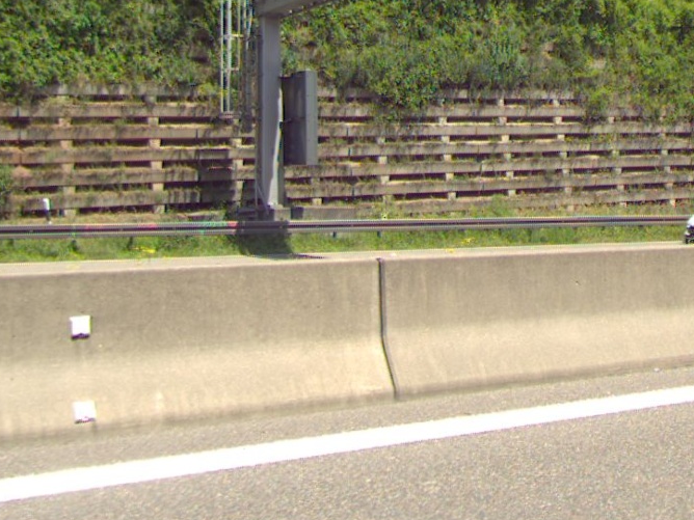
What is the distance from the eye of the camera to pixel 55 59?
2816 cm

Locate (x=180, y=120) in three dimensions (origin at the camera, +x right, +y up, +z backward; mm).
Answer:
(-4715, 3857, -29479)

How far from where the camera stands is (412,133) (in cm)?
3290

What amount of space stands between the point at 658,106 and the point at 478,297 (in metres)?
33.3

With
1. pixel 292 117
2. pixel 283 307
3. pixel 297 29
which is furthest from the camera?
pixel 297 29

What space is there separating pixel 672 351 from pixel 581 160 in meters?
29.9

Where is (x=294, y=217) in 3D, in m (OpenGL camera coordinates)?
(-1.32, 1.08, -26.45)

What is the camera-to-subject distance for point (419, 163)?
32.9m

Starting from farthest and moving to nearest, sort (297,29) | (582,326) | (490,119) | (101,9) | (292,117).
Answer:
(490,119) > (297,29) > (101,9) > (292,117) > (582,326)

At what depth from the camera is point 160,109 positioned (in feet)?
97.3

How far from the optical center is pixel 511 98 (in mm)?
34605

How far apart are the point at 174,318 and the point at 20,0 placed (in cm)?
2457

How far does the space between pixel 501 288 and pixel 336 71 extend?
1012 inches

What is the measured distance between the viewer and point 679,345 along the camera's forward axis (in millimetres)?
7259

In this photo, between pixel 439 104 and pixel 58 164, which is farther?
pixel 439 104

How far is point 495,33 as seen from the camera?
34.2 m

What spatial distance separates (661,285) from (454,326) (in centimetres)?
181

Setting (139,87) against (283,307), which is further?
(139,87)

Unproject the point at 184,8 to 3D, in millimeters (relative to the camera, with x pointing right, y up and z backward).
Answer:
(-4801, 7177, -30338)

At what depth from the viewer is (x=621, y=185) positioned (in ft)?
119

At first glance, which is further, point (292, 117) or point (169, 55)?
point (169, 55)

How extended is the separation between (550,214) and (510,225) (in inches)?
59.7

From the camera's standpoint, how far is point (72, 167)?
28.1 m
